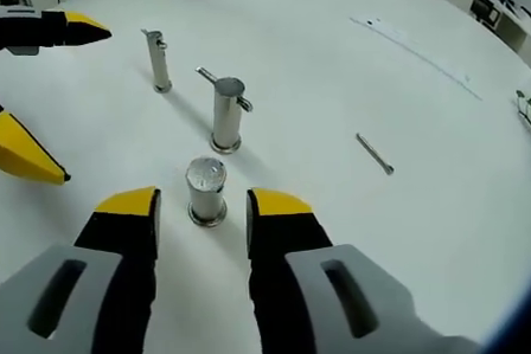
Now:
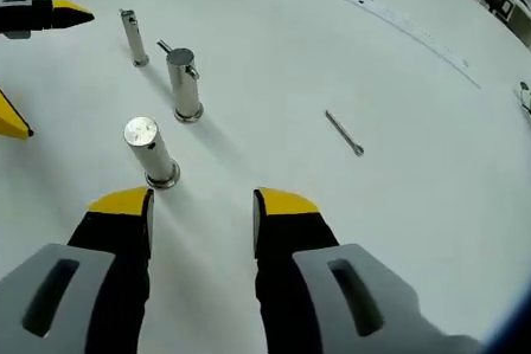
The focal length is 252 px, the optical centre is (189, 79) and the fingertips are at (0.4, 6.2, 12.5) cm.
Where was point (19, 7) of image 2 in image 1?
[27, 19]
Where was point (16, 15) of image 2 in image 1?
[23, 29]
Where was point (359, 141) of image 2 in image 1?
[389, 161]
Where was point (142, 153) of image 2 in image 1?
[202, 195]
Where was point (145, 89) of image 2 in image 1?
[172, 117]
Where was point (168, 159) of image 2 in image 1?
[220, 196]
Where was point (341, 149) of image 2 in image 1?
[374, 171]
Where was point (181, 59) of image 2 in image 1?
[232, 90]
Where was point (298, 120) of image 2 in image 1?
[329, 142]
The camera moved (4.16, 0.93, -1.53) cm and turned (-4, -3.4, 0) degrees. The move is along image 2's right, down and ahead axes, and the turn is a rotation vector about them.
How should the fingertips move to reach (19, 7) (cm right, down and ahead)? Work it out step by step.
In image 1: (27, 19)
Lens distortion: too large to triangulate
Depth ≈ 19.7 cm
Right of the camera ≈ -16.6 cm
Down from the camera ≈ -7.1 cm
From the fingertips = (right, down, depth) - fingertips = (-16.6, -7.1, 19.7) - (0.4, 6.2, 12.5) = (-17.0, -13.3, 7.2) cm
Between the fingers? no
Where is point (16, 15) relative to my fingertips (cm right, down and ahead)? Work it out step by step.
In image 1: (23, 29)
Lens distortion: too large to triangulate
Depth ≈ 19.7 cm
Right of the camera ≈ -16.9 cm
Down from the camera ≈ -6.3 cm
From the fingertips = (right, down, depth) - fingertips = (-16.9, -6.3, 19.7) - (0.4, 6.2, 12.5) = (-17.3, -12.5, 7.2) cm
Between the fingers? no
